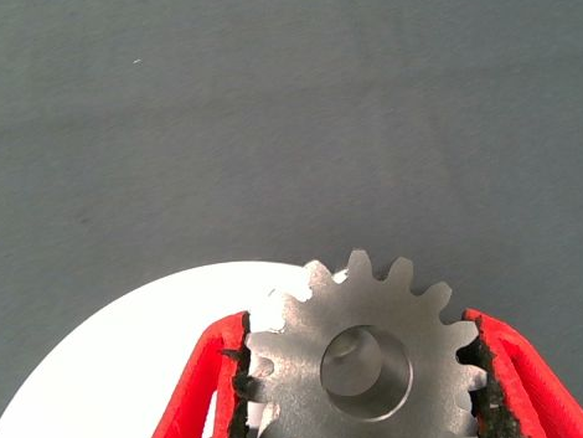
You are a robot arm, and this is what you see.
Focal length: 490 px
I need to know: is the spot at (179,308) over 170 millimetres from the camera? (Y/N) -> N
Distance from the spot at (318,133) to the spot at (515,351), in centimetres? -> Just about 9.3 centimetres.
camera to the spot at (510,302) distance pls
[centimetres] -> Estimated at 14.7 centimetres.
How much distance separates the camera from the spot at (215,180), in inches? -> It's 5.9 inches away.
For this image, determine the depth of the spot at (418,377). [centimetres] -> It's about 8.0 centimetres away.
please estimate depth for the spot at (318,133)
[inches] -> It's 6.1 inches away.
